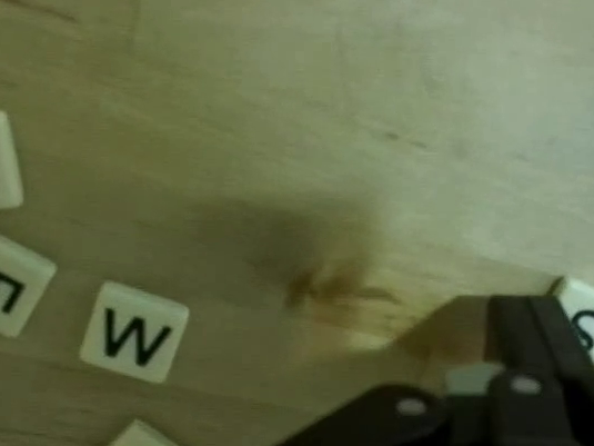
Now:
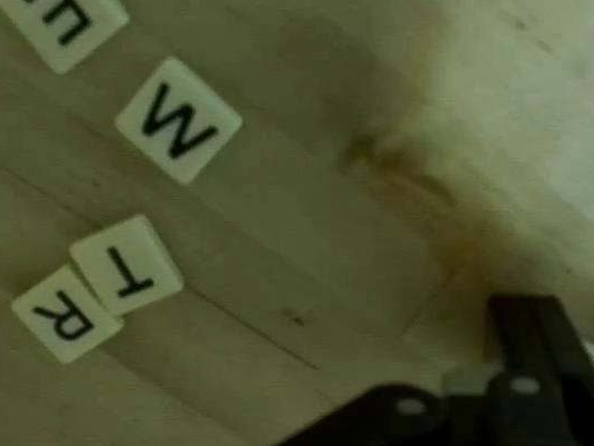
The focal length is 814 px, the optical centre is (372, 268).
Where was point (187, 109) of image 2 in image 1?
[137, 321]
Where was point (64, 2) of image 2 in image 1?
out of view
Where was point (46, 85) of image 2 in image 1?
[6, 348]
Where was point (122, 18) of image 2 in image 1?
[50, 269]
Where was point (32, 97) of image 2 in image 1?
[0, 362]
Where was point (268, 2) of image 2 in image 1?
[169, 205]
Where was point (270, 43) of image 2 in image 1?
[186, 237]
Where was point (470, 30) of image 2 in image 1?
[352, 158]
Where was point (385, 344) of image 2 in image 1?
hidden
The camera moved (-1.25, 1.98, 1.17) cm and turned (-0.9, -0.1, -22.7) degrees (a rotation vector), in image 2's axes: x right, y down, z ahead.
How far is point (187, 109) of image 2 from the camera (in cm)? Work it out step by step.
Same point in image 1: (137, 321)
Lens distortion: small
Without the rotation = (137, 321) rotated by (0.9, 0.1, 22.7) degrees = (139, 214)
Parallax in y = 214 − 109 = 105 px
Pixels from centre = 214 − 268 = -54 px
Depth = (focal length × move down − pixels from centre × move ahead) / parallax = (814 × 1.98 − (-54) × 1.17) / 105 = (1611.72 − (-63.18)) / 105 = 1674.9 / 105 = 16.0 cm
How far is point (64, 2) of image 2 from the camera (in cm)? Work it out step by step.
Same point in image 1: out of view, so can't triangulate
Depth by eye ≈ 15.2 cm
